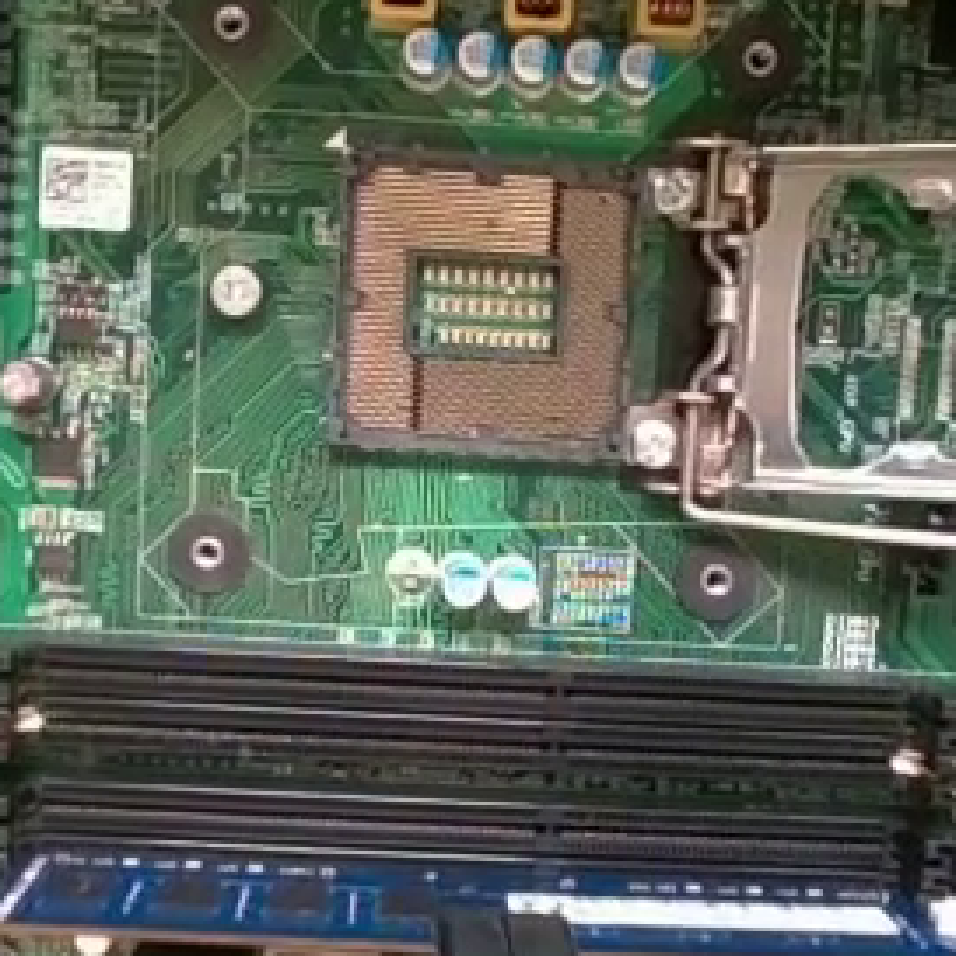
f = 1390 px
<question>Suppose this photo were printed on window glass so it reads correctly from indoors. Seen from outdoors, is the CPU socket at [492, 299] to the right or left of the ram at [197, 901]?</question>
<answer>Left</answer>
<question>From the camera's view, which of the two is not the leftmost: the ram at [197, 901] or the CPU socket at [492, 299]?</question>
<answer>The CPU socket</answer>
